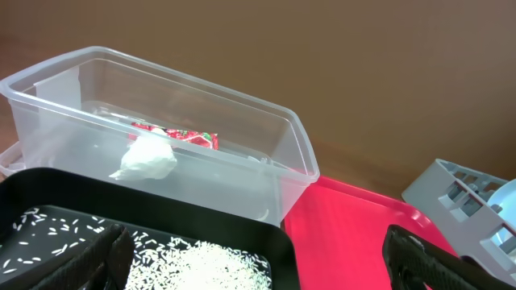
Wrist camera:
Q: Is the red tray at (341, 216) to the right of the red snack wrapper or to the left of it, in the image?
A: right
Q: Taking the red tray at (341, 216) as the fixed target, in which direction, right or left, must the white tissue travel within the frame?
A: right
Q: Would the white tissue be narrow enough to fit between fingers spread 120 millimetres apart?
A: yes
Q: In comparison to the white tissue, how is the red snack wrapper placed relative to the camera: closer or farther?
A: farther
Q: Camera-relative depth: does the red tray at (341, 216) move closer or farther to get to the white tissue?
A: closer
